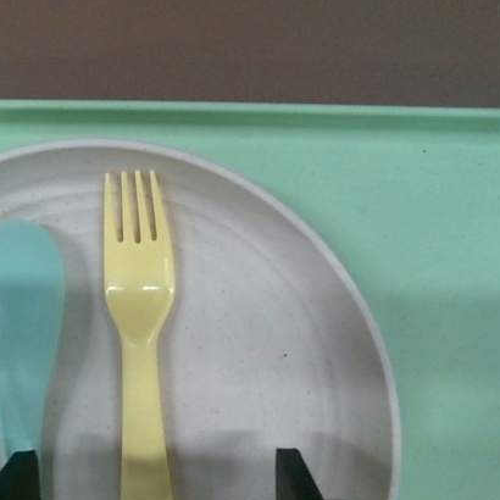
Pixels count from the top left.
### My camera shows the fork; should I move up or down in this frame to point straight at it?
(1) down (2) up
2

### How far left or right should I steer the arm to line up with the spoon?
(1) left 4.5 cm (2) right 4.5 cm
1

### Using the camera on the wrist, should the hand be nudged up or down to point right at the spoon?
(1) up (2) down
1

